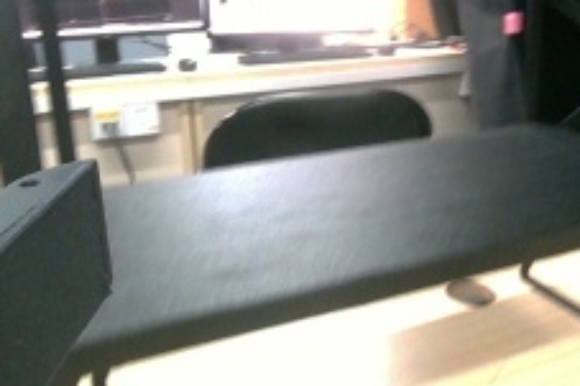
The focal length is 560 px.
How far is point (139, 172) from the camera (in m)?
1.523
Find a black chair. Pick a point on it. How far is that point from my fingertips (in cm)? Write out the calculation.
Where the fingertips would meet: at (366, 178), depth ~ 11.4 cm
Black chair: at (315, 123), depth ~ 103.1 cm
Ahead = object depth - fingertip depth = 103.1 - 11.4 = 91.7 cm
Right of the fingertips ~ -1.6 cm
Down from the fingertips ~ -4.1 cm
Total distance = sqrt(ahead**2 + right**2 + down**2) = sqrt(91.7**2 + (-1.6)**2 + (-4.1)**2) = 91.8 cm
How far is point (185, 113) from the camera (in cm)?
154.4
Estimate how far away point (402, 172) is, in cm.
38.6
